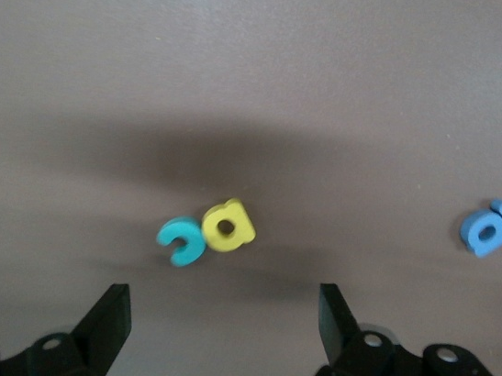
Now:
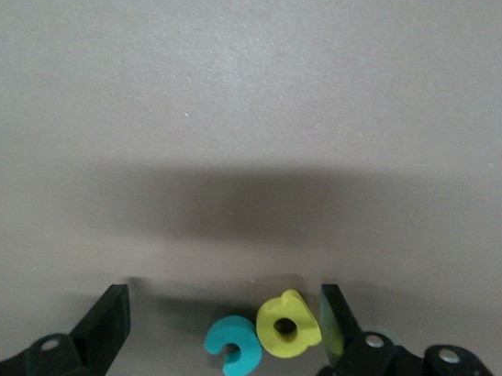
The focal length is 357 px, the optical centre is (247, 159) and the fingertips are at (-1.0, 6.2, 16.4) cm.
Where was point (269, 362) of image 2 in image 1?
[210, 255]
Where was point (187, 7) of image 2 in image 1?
out of view
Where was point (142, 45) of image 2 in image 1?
out of view
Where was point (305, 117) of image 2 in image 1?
[260, 55]
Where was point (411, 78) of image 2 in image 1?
[351, 33]
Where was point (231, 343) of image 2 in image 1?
[180, 238]
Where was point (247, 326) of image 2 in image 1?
[194, 224]
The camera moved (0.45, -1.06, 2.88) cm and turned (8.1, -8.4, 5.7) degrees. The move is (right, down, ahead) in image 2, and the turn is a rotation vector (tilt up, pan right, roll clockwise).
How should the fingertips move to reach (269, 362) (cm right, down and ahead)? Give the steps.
In image 1: (210, 255)
Lens distortion: small
Corrected for the turn = (210, 255) rotated by (-8.1, 8.4, -5.7) degrees = (275, 312)
Shift in y = 312 − 362 = -50 px
Pixels from centre = 312 − 159 = 153 px
Depth = (focal length × move down − pixels from centre × move ahead) / shift = (357 × (-1.06) − 153 × 2.88) / (-50) = (-378.42 − 440.64) / (-50) = -819.06 / (-50) = 16.4 cm
Right of the camera = (x − centre x) × depth / focal length = (269 − 247) × 16.4 / 357 = 1.0 cm
Down from the camera = (y − centre y) × depth / focal length = (362 − 159) × 16.4 / 357 = 9.3 cm
From the fingertips = (right, down, depth) − fingertips = (1.0, 9.3, 16.4) − (-1.0, 6.2, 16.4) = (2.0, 3.1, 0.0) cm
Would the fingertips close on that exact spot? no
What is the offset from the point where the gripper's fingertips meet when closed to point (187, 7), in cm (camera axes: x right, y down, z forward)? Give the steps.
In image 1: out of view, so can't triangulate
Depth ≈ 14.6 cm
Right of the camera = (x − centre x) × depth / focal length = (187 − 247) × 14.6 / 357 = -2.5 cm
Down from the camera = (y − centre y) × depth / focal length = (7 − 159) × 14.6 / 357 = -6.2 cm
From the fingertips = (right, down, depth) − fingertips = (-2.5, -6.2, 14.6) − (-1.0, 6.2, 16.4) = (-1.5, -12.4, -1.8) cm
Would the fingertips close on that exact spot? no
